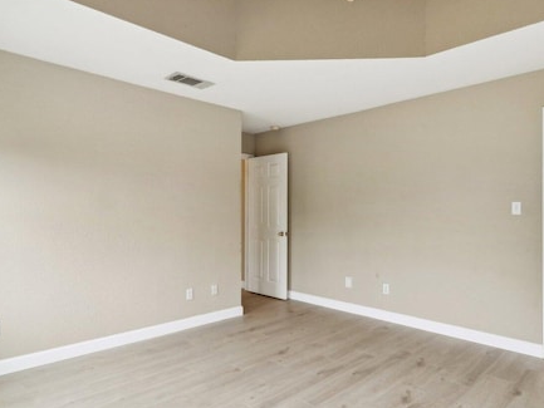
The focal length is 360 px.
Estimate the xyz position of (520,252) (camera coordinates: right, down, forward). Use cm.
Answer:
(223, 44, 308)

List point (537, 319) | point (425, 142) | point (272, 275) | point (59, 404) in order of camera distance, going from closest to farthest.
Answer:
point (59, 404), point (537, 319), point (425, 142), point (272, 275)

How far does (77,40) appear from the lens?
2762 millimetres

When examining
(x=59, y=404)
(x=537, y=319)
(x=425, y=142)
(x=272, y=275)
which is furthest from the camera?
(x=272, y=275)

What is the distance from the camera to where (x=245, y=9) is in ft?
9.72

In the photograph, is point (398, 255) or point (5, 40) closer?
point (5, 40)

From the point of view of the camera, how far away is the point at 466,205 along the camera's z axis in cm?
346

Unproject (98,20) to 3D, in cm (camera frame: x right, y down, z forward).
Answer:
(-110, -117, 246)

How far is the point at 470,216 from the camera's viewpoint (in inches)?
135

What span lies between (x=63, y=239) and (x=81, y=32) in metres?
1.64

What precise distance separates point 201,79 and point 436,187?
2573mm

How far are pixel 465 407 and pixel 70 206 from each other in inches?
133

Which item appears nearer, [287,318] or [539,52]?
[539,52]

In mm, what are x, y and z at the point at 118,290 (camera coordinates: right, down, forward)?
(-1424, 819, 3465)

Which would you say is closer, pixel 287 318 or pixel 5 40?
pixel 5 40

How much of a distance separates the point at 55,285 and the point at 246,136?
348cm

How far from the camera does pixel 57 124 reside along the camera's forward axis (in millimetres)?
3183

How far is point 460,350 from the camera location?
3123mm

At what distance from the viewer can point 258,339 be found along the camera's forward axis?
352 cm

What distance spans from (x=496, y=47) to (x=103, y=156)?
133 inches

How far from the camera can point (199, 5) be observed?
2.77 metres

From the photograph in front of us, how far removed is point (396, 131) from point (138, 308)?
10.8 feet

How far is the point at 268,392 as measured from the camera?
8.14ft
